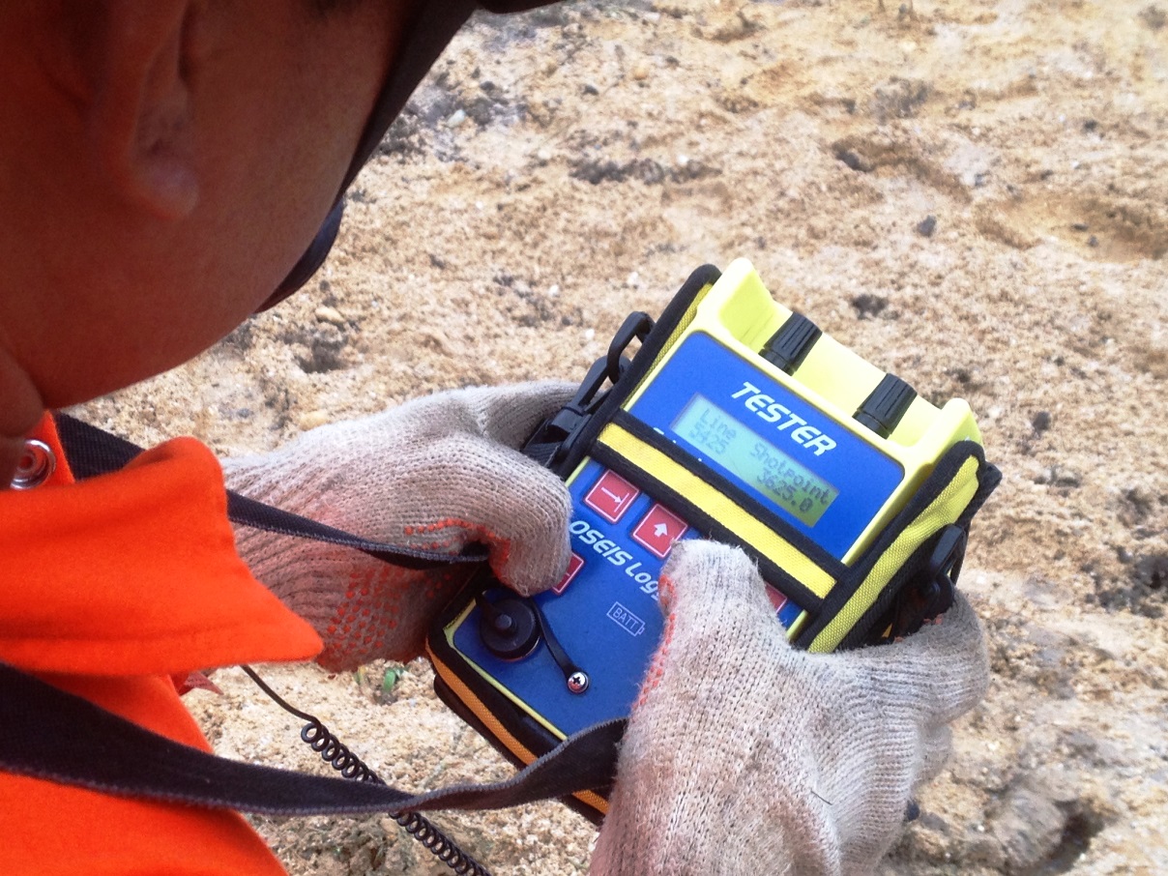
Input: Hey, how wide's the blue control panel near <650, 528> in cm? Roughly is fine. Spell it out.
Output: eleven centimetres
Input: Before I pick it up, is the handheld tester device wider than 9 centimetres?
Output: yes
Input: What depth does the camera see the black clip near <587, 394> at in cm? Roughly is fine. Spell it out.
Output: seventy centimetres
